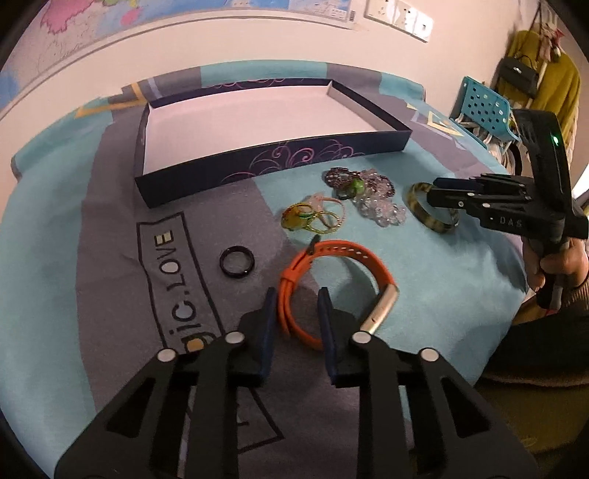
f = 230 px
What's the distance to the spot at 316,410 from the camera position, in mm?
The spot at 316,410 sits about 93 millimetres away.
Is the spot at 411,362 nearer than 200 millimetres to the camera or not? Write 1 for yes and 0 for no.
1
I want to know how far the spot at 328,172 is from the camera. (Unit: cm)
I'd estimate 19.5 centimetres.
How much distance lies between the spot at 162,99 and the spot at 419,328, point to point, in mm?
About 371 millimetres, straight-line.
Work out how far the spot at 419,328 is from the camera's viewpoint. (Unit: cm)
12.6 centimetres.
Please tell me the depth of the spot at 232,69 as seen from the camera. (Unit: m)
0.304 metres from the camera.
